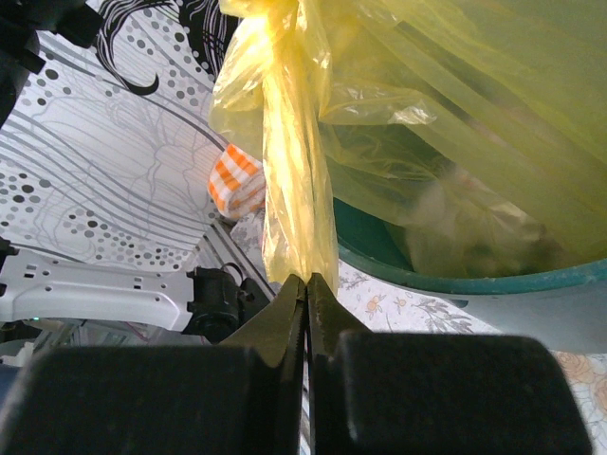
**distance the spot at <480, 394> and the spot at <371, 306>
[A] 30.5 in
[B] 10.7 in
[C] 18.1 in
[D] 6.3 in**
[C]

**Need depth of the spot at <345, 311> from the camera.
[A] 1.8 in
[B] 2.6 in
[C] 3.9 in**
[C]

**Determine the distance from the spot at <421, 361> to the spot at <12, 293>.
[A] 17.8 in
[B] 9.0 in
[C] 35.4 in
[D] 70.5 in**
[A]

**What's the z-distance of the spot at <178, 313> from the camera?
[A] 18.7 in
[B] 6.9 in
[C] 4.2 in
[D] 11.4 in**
[A]

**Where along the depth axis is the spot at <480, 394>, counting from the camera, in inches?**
1.2 in

